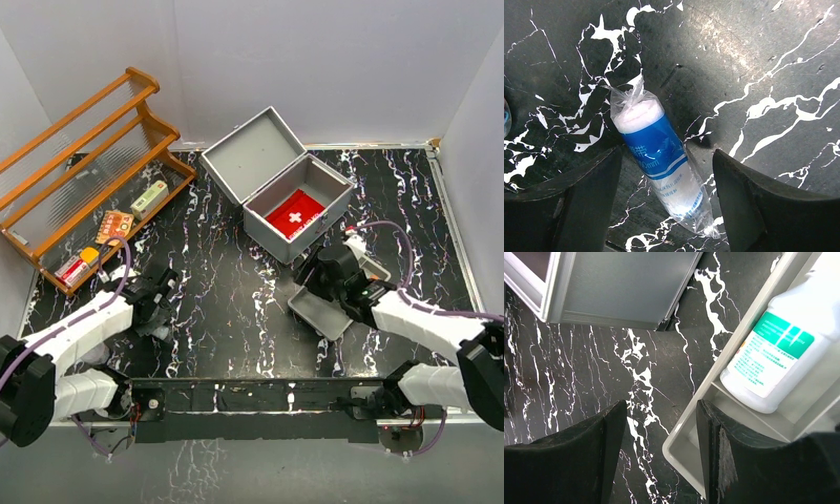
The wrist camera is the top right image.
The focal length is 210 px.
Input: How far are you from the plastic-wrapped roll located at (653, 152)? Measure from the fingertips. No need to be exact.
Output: 3cm
